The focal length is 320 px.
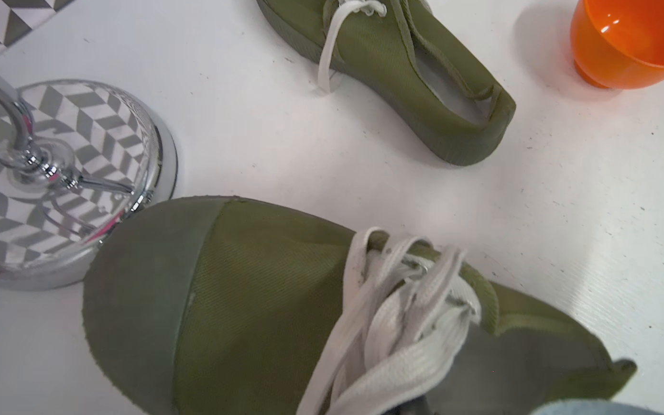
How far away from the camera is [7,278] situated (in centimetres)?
23.1

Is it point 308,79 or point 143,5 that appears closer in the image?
point 308,79

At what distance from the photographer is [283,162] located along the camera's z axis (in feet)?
0.874

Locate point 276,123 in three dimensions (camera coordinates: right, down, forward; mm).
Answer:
(-45, -67, 278)

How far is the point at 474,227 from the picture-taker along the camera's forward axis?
244 millimetres

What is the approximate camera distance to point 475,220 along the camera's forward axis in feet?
0.805

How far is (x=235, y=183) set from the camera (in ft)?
0.862

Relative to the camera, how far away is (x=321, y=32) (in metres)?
0.269

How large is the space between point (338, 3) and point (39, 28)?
0.906 feet

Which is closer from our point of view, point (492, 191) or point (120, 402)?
point (120, 402)

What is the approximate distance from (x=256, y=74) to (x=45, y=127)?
153mm

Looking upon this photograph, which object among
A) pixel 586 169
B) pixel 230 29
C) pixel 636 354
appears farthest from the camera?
pixel 230 29

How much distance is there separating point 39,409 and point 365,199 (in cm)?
23.5

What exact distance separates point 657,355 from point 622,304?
0.125 ft

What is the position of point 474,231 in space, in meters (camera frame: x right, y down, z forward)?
(0.114, 0.018, 0.243)

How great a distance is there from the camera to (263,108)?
28.3 centimetres

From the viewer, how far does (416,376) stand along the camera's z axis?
0.068 m

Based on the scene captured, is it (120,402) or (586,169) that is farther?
(586,169)

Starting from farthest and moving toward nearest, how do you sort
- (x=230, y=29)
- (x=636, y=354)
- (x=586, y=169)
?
(x=230, y=29), (x=586, y=169), (x=636, y=354)

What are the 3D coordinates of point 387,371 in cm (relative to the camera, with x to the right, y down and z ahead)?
(1.3, 3.3, 7.0)

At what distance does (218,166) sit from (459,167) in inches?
7.78

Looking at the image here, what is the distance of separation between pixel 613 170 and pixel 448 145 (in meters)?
0.160

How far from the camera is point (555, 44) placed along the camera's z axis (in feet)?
0.985
